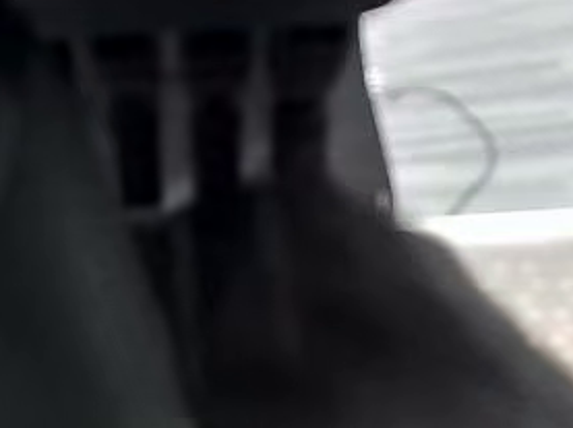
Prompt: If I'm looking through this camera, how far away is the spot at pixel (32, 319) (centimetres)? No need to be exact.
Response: 6 centimetres

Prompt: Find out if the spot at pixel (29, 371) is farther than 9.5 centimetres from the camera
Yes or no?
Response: no

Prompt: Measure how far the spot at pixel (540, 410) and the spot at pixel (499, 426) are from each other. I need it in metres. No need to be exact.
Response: 0.01 metres

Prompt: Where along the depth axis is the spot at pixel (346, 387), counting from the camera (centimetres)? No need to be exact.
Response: 10 centimetres

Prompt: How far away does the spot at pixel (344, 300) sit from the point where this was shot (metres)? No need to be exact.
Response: 0.10 metres

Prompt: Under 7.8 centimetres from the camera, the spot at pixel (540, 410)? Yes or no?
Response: no

